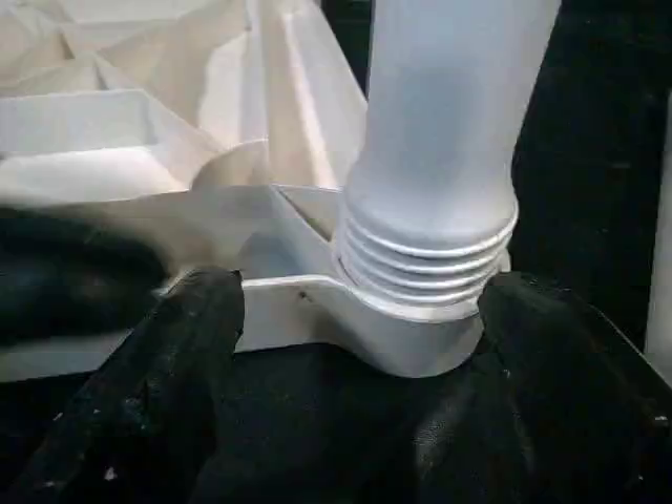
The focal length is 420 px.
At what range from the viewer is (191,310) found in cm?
7.4

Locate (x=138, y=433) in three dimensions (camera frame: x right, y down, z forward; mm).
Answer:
(-27, 24, 54)

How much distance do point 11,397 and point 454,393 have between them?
0.549 feet

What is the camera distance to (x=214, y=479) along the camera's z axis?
0.132m

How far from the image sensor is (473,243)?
106mm

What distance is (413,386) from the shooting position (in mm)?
157

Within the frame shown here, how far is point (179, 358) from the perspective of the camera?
63 millimetres

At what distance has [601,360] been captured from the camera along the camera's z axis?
0.061m

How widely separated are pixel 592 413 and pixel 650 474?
1.0 centimetres

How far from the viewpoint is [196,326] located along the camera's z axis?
0.070 metres

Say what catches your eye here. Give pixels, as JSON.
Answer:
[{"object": "socket", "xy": [416, 342]}]

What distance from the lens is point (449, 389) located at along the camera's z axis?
0.513 ft

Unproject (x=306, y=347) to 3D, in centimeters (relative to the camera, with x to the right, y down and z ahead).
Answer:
(-1.3, 3.7, 17.0)
